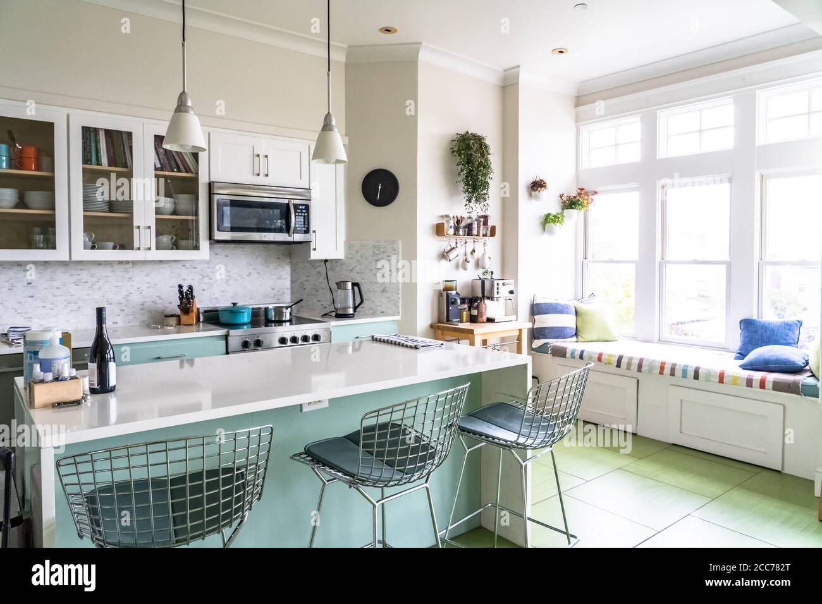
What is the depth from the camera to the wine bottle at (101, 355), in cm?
206.8
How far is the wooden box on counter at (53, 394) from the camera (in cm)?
189.9
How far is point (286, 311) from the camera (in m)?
4.648
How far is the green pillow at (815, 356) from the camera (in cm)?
379.1
